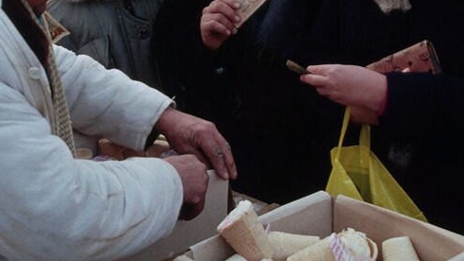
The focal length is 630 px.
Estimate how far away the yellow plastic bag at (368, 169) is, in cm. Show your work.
Opposite edges: (349, 108), (420, 221)
Actual span ≈ 34.5 cm
Span in pixels = √((420 − 349)² + (221 − 108)²) = 133 px
Distance = focal length × actual span / span in pixels = 630 × 34.5 / 133 = 163.4 cm
